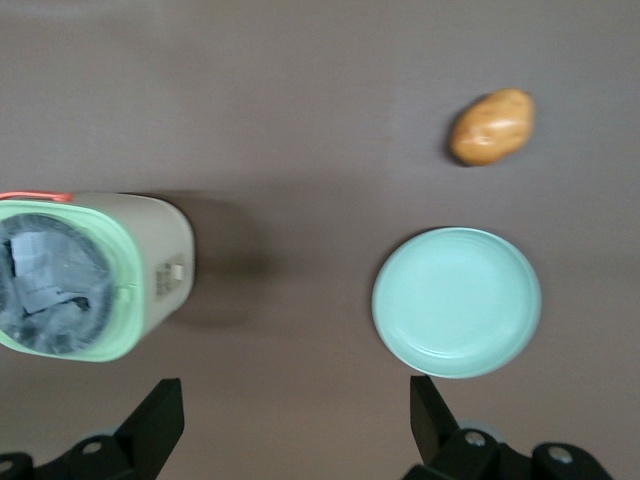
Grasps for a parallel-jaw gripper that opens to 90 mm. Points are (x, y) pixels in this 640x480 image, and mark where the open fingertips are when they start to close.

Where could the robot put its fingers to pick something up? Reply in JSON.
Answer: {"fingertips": [[470, 96], [507, 163]]}

